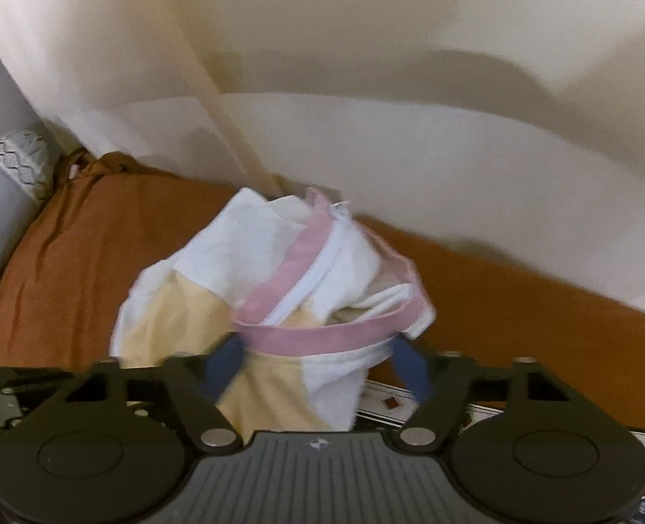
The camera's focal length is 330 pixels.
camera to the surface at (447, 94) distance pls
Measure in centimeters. 16.6 centimeters
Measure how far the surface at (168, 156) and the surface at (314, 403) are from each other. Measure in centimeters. 34.4 centimeters
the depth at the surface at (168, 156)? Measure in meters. 0.363 meters
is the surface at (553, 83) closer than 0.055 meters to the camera no
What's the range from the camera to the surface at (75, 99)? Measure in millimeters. 327 millimeters
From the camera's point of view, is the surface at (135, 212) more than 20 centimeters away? yes
